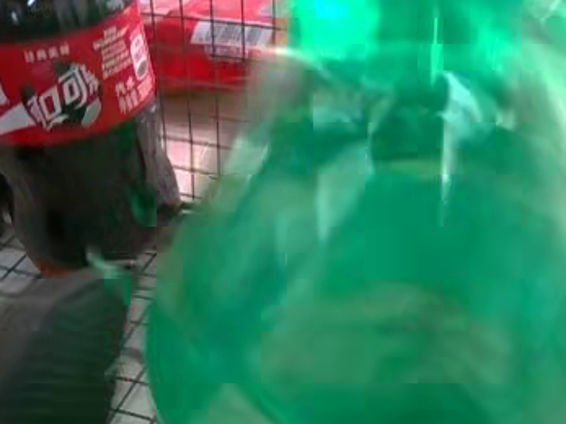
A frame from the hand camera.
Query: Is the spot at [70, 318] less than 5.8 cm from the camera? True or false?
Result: false
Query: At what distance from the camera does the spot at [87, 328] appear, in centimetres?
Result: 8.0 cm
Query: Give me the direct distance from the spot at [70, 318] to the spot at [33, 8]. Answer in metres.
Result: 0.144 m
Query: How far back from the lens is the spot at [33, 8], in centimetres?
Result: 19.2 cm
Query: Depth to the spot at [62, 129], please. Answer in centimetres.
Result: 20.8 cm
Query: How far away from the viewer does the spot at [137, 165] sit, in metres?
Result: 0.236 m
